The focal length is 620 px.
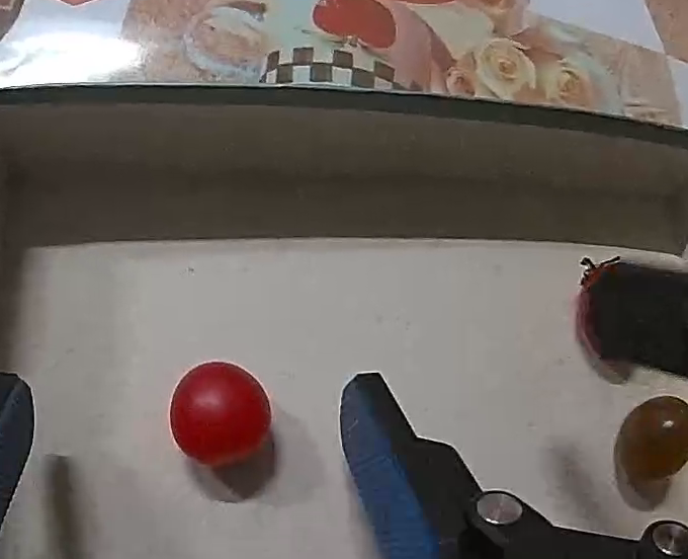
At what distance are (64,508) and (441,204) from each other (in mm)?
121

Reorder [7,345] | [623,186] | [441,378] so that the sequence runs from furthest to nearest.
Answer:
[623,186], [441,378], [7,345]

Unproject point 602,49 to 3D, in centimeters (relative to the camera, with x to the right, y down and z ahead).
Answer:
(9.9, -7.9, 20.4)

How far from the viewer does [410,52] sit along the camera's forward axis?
0.184 m

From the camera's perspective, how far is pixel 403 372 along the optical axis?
151mm

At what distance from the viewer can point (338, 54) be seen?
17.8 cm

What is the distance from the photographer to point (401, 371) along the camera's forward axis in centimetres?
15.1

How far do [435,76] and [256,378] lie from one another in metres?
0.105

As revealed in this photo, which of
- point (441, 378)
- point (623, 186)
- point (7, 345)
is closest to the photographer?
point (7, 345)

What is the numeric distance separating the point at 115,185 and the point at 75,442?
2.53 inches

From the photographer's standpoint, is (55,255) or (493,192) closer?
(55,255)

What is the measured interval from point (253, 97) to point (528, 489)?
116 millimetres

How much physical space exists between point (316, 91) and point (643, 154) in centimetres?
9.8

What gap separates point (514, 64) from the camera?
19.1 cm

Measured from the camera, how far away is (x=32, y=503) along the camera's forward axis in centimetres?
12.2

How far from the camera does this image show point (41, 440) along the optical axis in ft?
0.417

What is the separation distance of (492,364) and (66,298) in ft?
0.351

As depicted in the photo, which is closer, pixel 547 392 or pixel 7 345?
pixel 7 345

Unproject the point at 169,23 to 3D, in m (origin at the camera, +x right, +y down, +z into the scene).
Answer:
(-0.049, -0.076, 0.169)

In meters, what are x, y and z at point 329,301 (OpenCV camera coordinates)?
(-0.003, 0.005, 0.152)

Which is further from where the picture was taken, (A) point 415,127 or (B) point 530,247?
(B) point 530,247

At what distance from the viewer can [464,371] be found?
0.155 metres

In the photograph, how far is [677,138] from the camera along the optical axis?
0.158 metres
